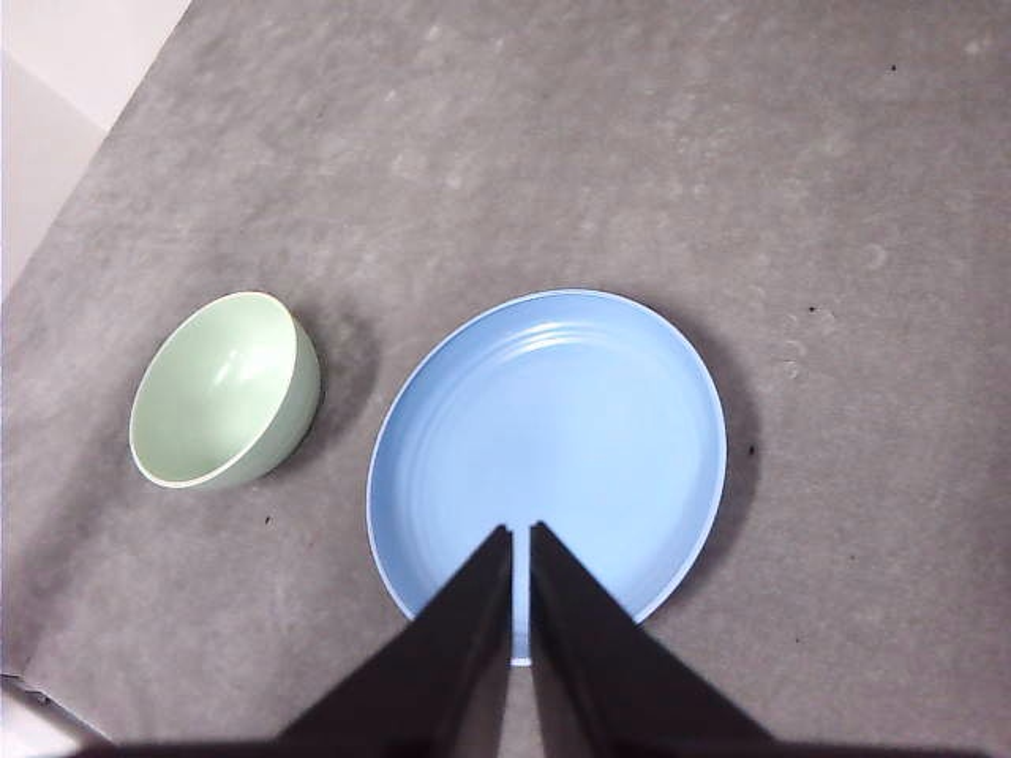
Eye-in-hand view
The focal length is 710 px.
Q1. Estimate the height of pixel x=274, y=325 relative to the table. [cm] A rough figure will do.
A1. 3

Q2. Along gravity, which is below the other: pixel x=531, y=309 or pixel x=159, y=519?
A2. pixel x=159, y=519

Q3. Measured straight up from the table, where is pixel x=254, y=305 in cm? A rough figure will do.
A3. 4

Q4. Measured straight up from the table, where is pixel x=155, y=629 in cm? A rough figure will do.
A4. 0

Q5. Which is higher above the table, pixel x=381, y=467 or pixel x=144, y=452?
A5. pixel x=144, y=452

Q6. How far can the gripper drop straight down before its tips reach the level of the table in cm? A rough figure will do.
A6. 23

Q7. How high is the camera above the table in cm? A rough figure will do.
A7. 34

